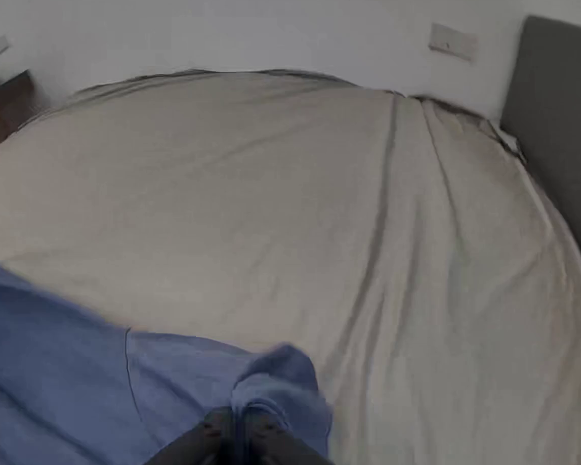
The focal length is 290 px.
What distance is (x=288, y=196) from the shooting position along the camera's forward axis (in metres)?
0.450

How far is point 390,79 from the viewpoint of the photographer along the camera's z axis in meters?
0.990

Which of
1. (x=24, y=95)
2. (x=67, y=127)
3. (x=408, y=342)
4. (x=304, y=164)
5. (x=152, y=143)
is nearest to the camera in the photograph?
(x=408, y=342)

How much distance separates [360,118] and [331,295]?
1.852ft

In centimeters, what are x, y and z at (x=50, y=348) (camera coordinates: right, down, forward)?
(-25.1, 11.2, 21.1)

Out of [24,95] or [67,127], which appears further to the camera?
[24,95]

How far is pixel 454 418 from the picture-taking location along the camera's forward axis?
0.746 ft

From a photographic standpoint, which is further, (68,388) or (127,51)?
(127,51)

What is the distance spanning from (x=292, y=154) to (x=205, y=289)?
33.2cm

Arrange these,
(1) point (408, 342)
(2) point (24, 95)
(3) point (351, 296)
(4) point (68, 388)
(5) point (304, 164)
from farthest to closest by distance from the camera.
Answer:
(2) point (24, 95), (5) point (304, 164), (3) point (351, 296), (1) point (408, 342), (4) point (68, 388)

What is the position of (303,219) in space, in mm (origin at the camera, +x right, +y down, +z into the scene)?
(18, -18, 411)

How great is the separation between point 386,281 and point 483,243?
21.9 cm

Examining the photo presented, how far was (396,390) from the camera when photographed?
0.812 feet

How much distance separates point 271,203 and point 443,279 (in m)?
0.266

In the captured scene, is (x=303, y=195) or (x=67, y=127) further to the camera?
(x=67, y=127)

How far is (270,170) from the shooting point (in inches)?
19.69

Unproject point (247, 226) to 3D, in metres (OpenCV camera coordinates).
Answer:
(-0.059, -0.009, 0.394)

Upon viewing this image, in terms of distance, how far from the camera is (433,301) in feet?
1.074

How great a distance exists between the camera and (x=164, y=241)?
366mm

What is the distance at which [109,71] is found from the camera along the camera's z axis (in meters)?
1.088

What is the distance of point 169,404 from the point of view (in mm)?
184

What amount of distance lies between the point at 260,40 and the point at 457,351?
3.761 feet

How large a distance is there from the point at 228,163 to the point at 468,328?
458 millimetres
